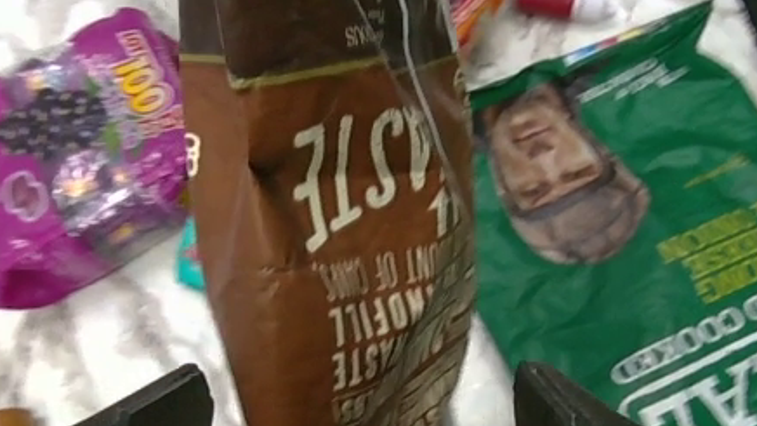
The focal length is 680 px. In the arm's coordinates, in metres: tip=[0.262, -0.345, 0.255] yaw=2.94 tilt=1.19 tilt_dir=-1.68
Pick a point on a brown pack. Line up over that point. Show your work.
Brown pack: pixel (327, 110)
Going straight down, the gripper lands at: (360, 379)
Gap right in the picture ≈ 0.012 m (measured in the arm's xy plane; from this camera angle, the point appears left of the landing spot)
Gap up in the picture ≈ 0.025 m
Picture right, in the arm's axes = (cos(yaw), sin(yaw)) = (cos(2.94), sin(2.94)) = (-0.980, 0.200)
Picture up, in the arm's axes = (-sin(yaw), cos(yaw)) = (-0.200, -0.980)
Move = gap right · picture right + gap up · picture up = 0.012 · (-0.980, 0.200) + 0.025 · (-0.200, -0.980) = (-0.017, -0.022) m
Target = tip + move = (0.262, -0.345) + (-0.017, -0.022) = (0.245, -0.367) m
Length of the move = √((-0.017)² + (-0.022)²) = 0.028 m
Lined up already (within 0.02 m)? 0.028 ≥ 0.02, so no
